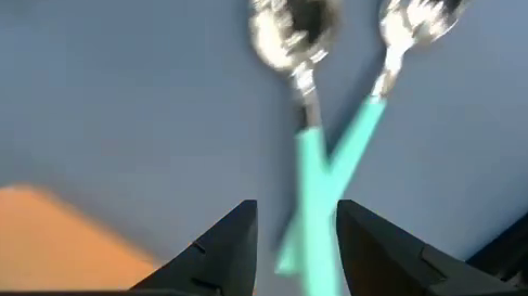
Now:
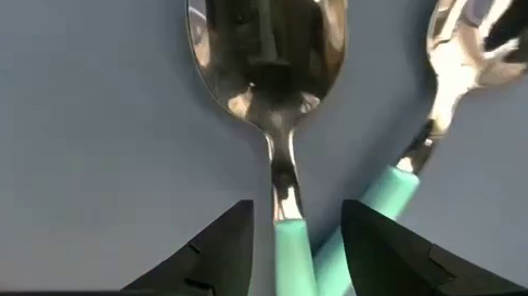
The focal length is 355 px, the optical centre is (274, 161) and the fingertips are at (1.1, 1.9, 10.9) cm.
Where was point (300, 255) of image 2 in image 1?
[314, 152]
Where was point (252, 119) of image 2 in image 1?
[282, 66]
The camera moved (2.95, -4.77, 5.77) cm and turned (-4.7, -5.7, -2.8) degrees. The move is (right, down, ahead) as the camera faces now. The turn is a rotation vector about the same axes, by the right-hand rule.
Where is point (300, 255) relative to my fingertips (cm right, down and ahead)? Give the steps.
Same point in image 1: (314, 152)
Lens distortion: small
With the camera's turn undone = (314, 152) rotated by (4.7, 5.7, 2.8) degrees = (352, 125)
Disparity in y = 125 − 255 = -130 px
Pixels from centre = 125 − 161 = -36 px
Depth = (focal length × move down − pixels from centre × move ahead) / disparity = (355 × (-4.77) − (-36) × 5.77) / (-130) = (-1693.35 − (-207.72)) / (-130) = -1485.63 / (-130) = 11.4 cm
Right of the camera = (x − centre x) × depth / focal length = (300 − 274) × 11.4 / 355 = 0.8 cm
Down from the camera = (y − centre y) × depth / focal length = (255 − 161) × 11.4 / 355 = 3.0 cm
From the fingertips = (right, down, depth) − fingertips = (0.8, 3.0, 11.4) − (1.1, 1.9, 10.9) = (-0.3, 1.1, 0.5) cm
Between the fingers? maybe
